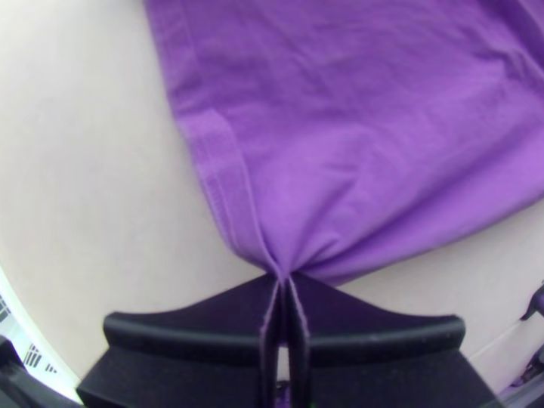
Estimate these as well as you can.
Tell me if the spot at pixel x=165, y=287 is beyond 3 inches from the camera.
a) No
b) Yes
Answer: b
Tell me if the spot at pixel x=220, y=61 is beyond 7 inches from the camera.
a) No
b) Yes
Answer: a
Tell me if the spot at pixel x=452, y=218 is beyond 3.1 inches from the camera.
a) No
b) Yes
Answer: b
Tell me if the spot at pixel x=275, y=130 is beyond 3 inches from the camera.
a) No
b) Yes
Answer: b
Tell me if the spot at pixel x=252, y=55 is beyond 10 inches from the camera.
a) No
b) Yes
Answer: a
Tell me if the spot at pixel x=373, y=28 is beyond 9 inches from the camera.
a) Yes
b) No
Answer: b
